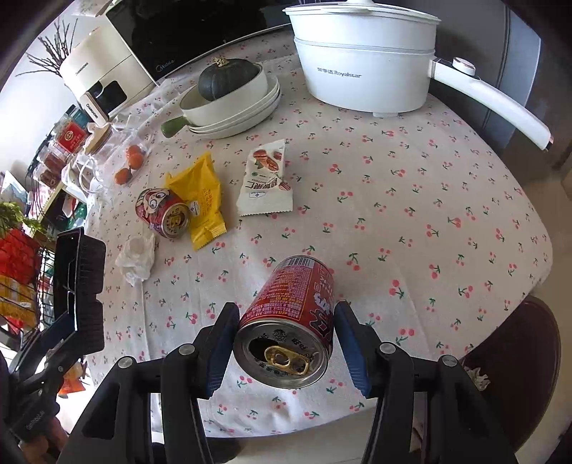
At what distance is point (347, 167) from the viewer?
239 millimetres

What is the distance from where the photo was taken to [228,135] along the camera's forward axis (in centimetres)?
30.1

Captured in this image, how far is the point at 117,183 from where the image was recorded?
0.356 meters

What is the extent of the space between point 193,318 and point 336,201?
203 mm

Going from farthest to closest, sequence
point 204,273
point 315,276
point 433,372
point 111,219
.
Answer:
point 111,219, point 204,273, point 315,276, point 433,372

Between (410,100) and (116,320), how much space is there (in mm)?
551

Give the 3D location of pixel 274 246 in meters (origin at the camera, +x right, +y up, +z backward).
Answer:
(-0.013, 0.005, -0.220)

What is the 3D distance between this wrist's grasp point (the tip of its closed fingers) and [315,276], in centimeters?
2.8

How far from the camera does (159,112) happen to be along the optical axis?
14.72 inches

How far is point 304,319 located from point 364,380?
0.040 metres

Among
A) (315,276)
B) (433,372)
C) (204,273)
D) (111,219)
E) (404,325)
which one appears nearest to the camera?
(433,372)

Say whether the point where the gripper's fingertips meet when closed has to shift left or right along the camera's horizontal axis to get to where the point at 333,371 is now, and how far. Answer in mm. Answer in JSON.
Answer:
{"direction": "right", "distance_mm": 37}

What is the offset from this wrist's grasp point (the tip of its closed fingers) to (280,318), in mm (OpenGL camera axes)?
(-4, 7, 36)

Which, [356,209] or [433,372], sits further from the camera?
[356,209]

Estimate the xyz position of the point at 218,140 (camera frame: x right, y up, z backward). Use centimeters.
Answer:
(-11.3, 18.2, -31.8)

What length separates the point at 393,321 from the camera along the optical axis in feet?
0.541

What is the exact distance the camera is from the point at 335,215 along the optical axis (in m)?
0.218

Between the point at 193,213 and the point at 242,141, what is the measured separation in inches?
5.29

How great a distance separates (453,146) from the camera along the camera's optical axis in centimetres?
21.8

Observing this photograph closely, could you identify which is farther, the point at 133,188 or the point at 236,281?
the point at 133,188

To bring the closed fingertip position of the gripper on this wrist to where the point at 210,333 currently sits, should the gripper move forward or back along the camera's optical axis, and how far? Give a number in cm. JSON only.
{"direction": "back", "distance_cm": 4.1}

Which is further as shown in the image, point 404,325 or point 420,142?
point 420,142

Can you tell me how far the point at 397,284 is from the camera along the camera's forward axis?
0.578 ft

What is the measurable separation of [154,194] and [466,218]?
38.0cm

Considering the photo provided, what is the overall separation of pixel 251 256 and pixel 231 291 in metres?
0.042

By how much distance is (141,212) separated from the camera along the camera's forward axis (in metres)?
0.252

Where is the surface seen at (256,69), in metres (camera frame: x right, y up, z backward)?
(-0.049, 0.289, -0.258)
